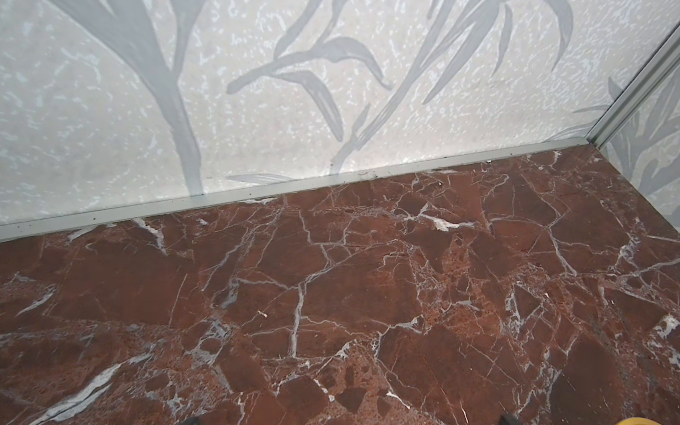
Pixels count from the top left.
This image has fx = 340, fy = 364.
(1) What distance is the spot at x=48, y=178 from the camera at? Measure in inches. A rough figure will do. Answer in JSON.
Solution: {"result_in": 15}
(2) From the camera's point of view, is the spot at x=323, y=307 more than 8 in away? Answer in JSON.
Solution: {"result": true}
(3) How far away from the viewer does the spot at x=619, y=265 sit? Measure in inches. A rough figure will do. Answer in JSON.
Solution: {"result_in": 20}
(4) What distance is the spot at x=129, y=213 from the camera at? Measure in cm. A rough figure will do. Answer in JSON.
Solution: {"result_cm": 42}
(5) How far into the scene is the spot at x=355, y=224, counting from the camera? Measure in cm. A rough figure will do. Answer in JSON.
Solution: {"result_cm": 47}
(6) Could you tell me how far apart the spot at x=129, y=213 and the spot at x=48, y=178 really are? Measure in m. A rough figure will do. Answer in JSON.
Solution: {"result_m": 0.08}
